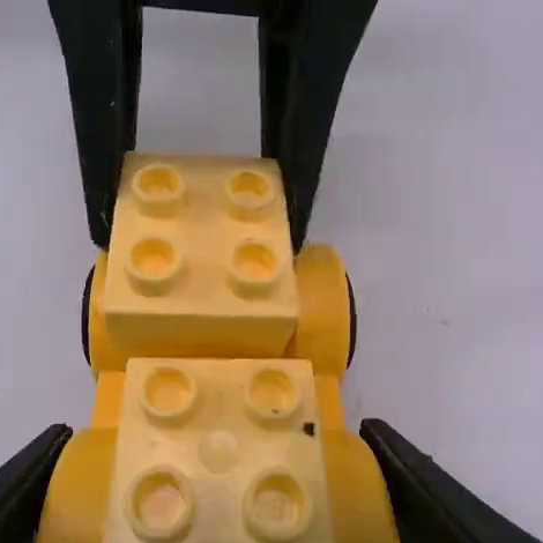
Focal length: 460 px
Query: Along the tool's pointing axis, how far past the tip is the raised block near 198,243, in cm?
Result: Estimated 0.6 centimeters.
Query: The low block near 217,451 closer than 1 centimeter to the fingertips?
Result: nope
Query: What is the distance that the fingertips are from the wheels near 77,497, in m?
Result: I'd put it at 0.034 meters.
